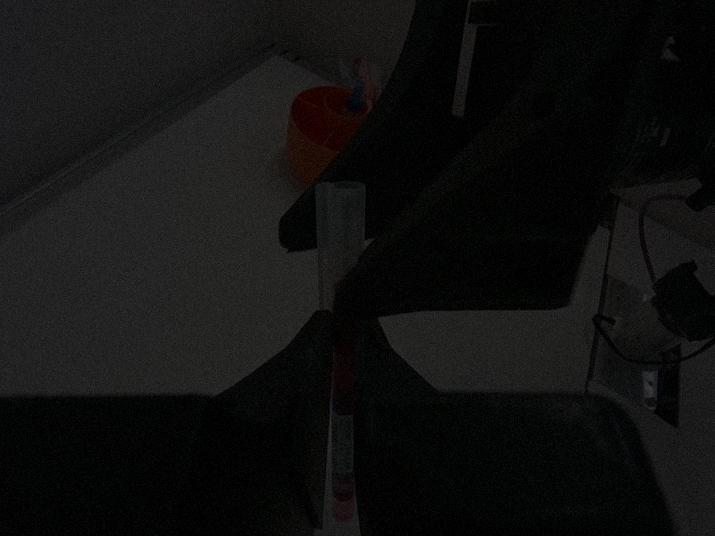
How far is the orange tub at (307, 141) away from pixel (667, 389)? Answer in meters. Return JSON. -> {"estimate_m": 0.592}
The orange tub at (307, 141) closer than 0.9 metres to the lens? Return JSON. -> {"estimate": true}
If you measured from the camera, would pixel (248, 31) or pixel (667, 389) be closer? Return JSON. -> {"estimate": "pixel (667, 389)"}
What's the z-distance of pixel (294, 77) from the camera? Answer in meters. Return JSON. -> {"estimate_m": 0.791}
